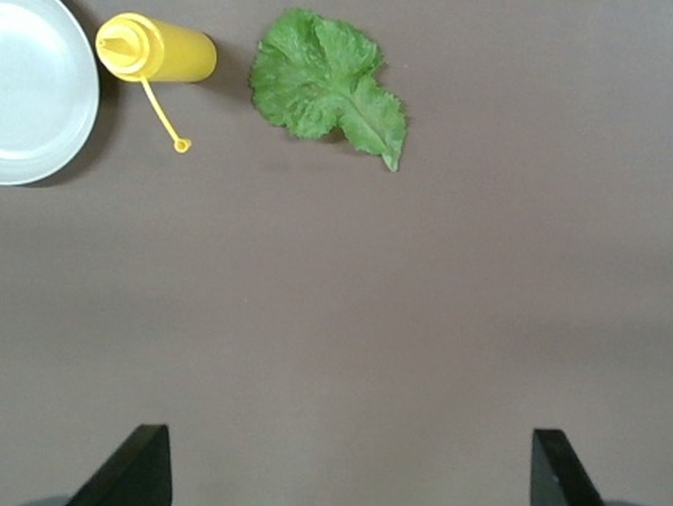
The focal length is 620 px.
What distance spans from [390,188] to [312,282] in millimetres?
125

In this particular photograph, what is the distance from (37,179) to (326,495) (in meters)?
0.446

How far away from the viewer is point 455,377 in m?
0.644

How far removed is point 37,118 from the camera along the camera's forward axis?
1.995ft

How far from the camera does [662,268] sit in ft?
1.927

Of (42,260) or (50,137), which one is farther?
(42,260)

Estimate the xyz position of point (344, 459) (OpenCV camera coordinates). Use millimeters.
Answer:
(10, 224, 685)

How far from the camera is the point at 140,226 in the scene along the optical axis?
63.6cm

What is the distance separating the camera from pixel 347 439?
0.678 metres

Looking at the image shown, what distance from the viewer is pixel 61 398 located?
0.700 metres

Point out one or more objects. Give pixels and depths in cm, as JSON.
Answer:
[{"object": "lettuce", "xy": [326, 93], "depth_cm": 56.2}]

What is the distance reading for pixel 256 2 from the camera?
0.562 metres

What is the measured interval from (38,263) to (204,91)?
0.251 meters

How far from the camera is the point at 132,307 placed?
0.662m

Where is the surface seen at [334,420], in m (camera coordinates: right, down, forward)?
(0.000, 0.179, 0.673)

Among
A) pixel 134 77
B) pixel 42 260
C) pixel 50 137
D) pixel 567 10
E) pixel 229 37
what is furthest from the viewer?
pixel 42 260

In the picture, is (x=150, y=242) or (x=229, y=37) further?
(x=150, y=242)

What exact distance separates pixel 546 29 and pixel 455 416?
402mm
